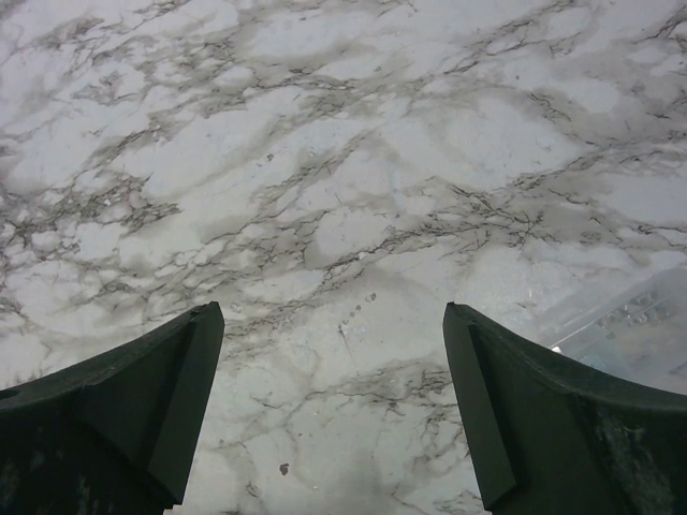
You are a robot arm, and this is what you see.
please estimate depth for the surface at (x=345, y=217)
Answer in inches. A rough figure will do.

Estimated at 15 in.

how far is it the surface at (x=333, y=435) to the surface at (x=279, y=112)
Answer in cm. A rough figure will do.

The distance is about 30 cm.

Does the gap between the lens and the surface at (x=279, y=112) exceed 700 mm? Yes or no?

no

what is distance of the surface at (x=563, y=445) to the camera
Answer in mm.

Depth: 68 mm.

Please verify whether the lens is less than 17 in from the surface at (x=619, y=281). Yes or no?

yes

